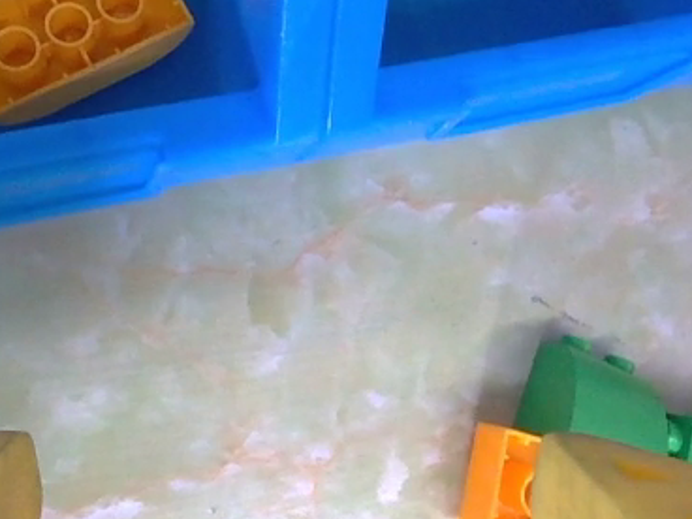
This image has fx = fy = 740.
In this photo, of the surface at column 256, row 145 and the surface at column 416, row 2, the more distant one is the surface at column 416, row 2.
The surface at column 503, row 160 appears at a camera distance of 26 centimeters.
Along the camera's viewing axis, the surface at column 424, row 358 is 24 centimeters out.
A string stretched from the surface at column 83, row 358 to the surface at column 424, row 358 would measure 10 centimeters.
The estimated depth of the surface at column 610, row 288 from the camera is 26 centimeters.
